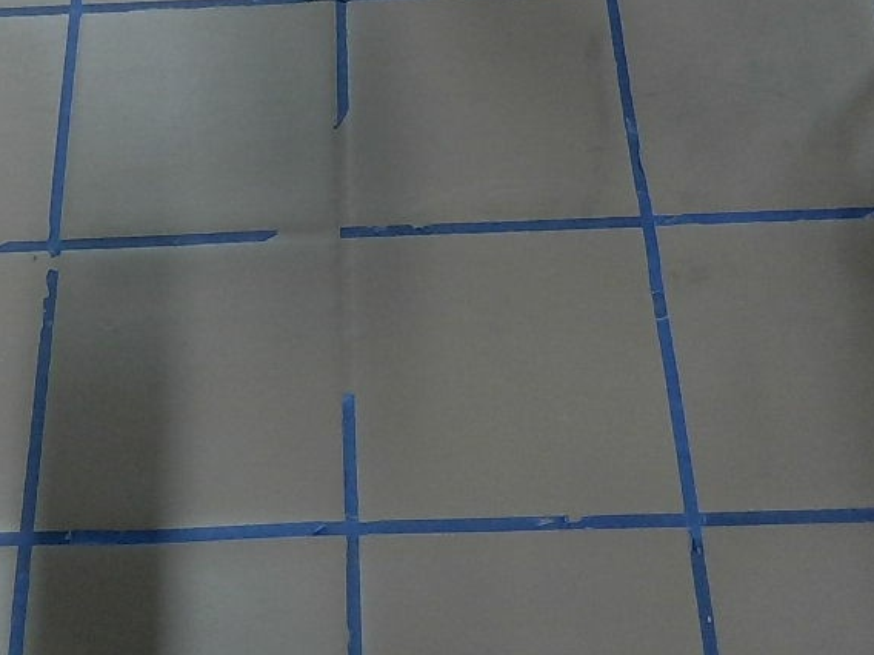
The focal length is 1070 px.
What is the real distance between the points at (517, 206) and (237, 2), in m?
0.323
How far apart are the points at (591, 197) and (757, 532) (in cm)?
28.6
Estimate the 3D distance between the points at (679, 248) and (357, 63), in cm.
31.5
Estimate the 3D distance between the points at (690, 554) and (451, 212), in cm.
31.6
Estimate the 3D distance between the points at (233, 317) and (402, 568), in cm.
23.5
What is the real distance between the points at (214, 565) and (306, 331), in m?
0.192
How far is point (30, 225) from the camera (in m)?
0.903
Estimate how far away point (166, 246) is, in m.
0.888
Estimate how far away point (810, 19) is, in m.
0.944
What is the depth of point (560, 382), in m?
0.825
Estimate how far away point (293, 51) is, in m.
0.959
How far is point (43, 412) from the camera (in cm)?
83.5
